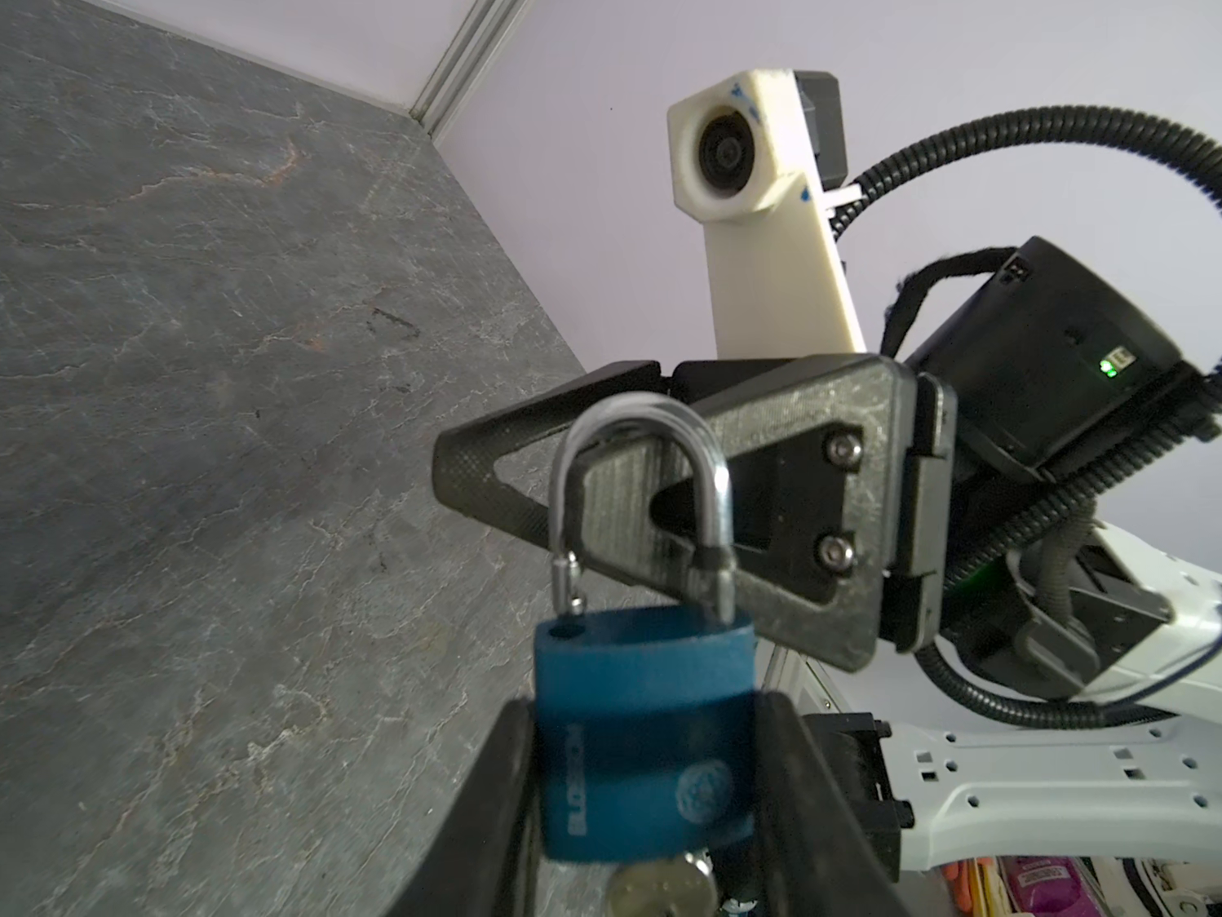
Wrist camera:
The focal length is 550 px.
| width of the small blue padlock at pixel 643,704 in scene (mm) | 34 |
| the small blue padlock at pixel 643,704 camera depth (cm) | 8 |
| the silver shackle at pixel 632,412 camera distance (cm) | 9 |
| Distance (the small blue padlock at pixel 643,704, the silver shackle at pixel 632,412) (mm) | 42 |
